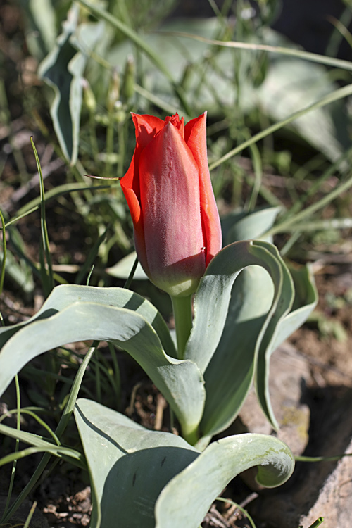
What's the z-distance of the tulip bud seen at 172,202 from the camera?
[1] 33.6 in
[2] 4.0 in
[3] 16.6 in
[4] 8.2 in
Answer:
[4]
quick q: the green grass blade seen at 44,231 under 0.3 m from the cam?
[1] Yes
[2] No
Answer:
[1]
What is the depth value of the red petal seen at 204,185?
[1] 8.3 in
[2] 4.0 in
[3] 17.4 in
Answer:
[1]
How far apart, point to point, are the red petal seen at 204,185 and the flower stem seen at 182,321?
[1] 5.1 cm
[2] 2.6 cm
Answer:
[1]
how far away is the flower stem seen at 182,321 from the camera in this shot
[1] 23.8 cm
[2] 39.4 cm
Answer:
[1]
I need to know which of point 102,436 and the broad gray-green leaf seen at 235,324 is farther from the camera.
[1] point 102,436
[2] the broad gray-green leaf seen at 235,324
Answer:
[2]
